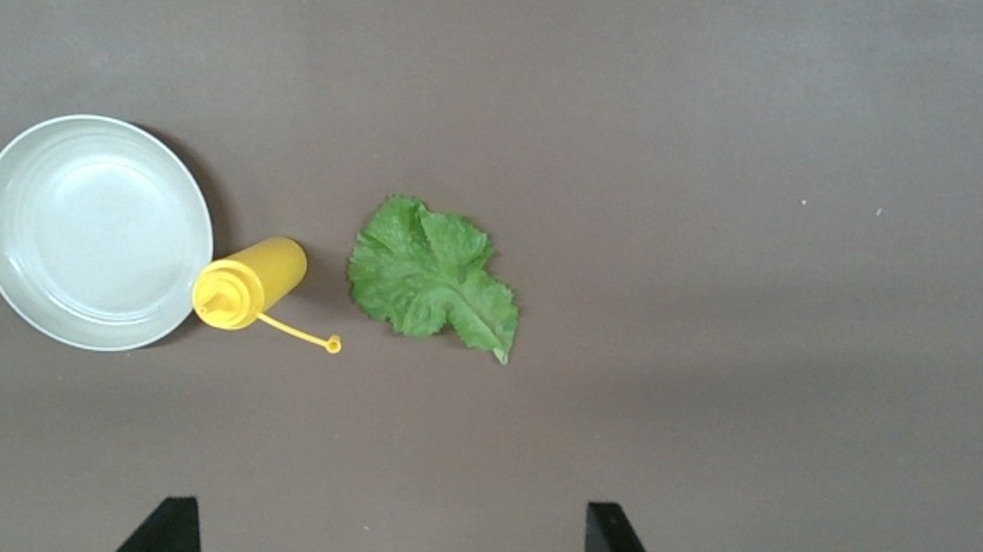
[request] State the distance between the gripper fingertips and the lettuce leaf located at (416,270).
[reply] It's 15.9 inches.
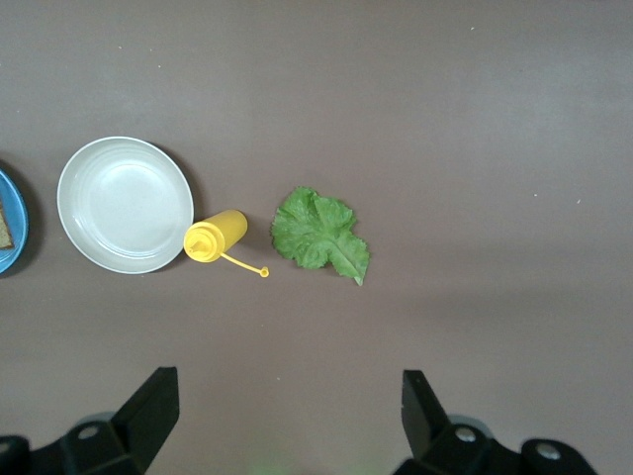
[request] State the distance between the gripper fingertips and the lettuce leaf located at (313,225).
[reply] It's 16.0 inches.
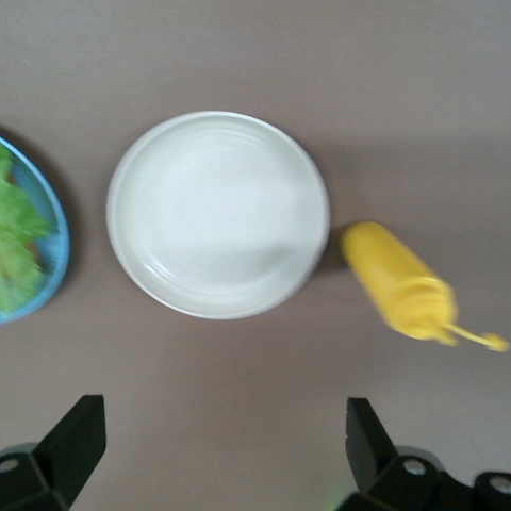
[request] State the distance between the gripper fingertips and the yellow mustard bottle located at (414,300).
[reply] It's 6.8 inches.
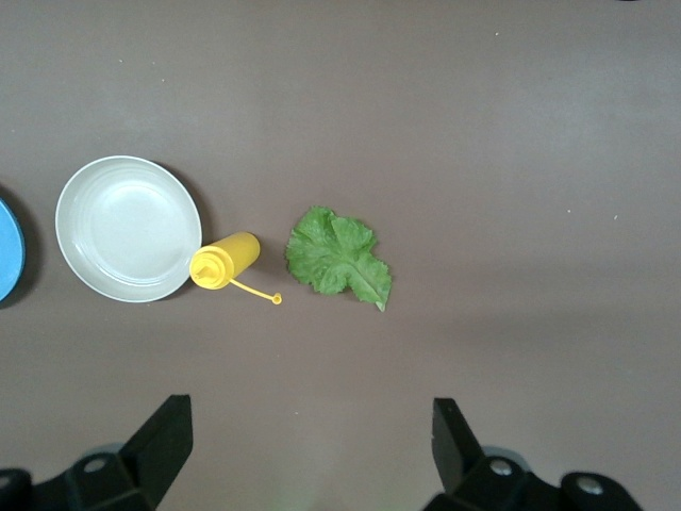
[request] State the distance between the gripper fingertips and the lettuce leaf located at (330,256).
[reply] It's 15.9 inches.
